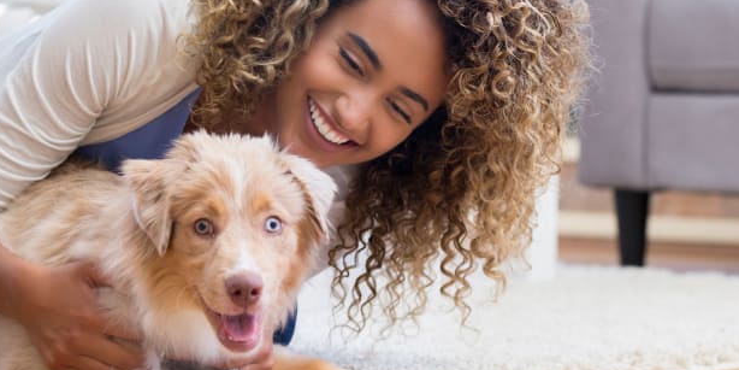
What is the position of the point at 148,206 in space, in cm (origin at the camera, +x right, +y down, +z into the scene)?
(-25, 2, 149)

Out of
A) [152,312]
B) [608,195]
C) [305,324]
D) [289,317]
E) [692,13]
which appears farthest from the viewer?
[608,195]

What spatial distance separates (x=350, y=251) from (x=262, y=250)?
558 millimetres

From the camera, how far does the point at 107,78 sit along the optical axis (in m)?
1.76

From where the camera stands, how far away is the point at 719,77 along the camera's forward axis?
3.33 m

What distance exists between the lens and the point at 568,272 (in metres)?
3.46

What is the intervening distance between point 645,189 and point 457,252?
1514mm

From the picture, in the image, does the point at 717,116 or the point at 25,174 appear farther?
the point at 717,116

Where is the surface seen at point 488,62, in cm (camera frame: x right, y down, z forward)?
(16, -17, 180)

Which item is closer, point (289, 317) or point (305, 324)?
point (289, 317)

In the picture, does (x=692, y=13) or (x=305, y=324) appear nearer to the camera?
(x=305, y=324)

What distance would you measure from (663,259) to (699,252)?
384mm

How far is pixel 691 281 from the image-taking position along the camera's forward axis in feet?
10.7

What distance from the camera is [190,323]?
5.14ft

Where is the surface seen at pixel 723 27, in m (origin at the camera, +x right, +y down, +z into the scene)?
(0.88, -0.39, 3.28)

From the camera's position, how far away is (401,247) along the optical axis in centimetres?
204

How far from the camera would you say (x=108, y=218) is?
159 centimetres

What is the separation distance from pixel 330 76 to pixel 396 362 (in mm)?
502

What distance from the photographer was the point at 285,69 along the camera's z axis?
5.93ft

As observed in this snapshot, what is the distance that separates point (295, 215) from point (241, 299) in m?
0.18

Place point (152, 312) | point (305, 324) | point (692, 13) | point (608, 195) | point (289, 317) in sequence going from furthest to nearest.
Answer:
point (608, 195) → point (692, 13) → point (305, 324) → point (289, 317) → point (152, 312)

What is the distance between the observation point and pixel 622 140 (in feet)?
11.4

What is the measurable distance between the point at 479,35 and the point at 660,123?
5.66ft
